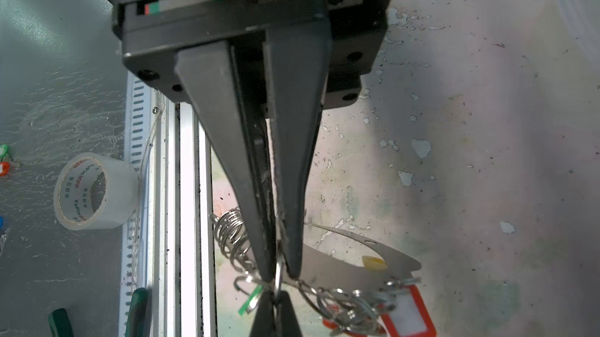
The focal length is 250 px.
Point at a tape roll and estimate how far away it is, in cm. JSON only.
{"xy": [75, 213], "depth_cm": 32.8}
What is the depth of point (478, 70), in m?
0.263
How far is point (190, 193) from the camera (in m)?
0.325
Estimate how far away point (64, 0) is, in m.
0.464
